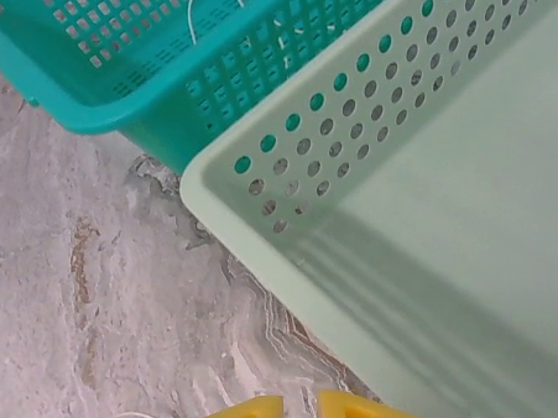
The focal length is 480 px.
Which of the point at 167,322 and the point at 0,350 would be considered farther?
the point at 0,350

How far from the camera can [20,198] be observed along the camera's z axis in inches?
14.38

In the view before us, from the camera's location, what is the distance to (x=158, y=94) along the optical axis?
7.61 inches

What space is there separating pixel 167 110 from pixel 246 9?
0.178ft

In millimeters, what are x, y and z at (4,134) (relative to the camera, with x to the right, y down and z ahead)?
(-238, -65, 427)

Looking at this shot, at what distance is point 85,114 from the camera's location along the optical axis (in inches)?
7.94

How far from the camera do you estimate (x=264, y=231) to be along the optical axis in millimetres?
235

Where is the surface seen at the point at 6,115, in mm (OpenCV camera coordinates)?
(-245, -84, 445)

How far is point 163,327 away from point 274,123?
0.126 meters

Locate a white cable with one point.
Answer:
[124, 414]

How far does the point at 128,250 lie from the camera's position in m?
0.298

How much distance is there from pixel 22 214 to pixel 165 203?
120mm

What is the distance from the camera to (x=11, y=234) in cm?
34.5

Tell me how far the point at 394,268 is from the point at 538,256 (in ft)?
0.211

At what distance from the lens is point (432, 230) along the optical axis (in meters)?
0.235

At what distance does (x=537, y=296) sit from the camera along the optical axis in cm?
20.1

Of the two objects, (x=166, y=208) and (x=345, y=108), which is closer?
(x=345, y=108)

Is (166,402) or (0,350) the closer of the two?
(166,402)
